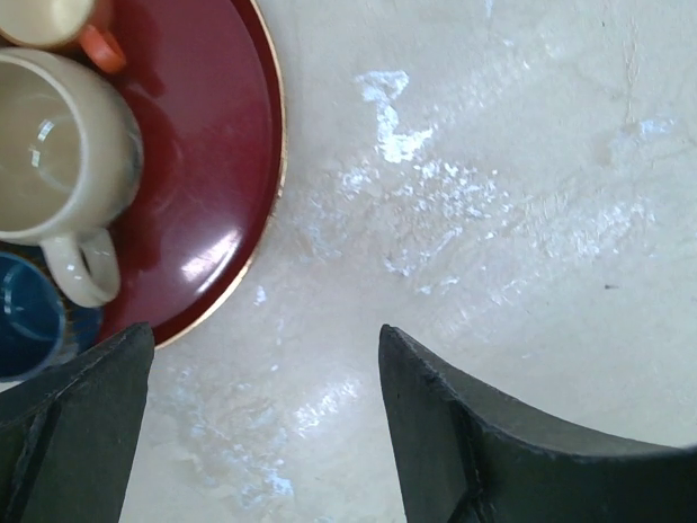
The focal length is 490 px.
Of the two upright gridlines in a rule-of-thirds overlay, which one, right or left, is more distant from the cream mug seen at (26, 157)?
Answer:
right
To retreat from the cream mug seen at (26, 157), should a gripper at the image's centre head left or right in the picture?
Answer:
right
Suppose a toy car drives from the round red tray seen at (198, 80) straight to the photo's right side. Does it have to cross the middle of the photo?
Answer:
yes
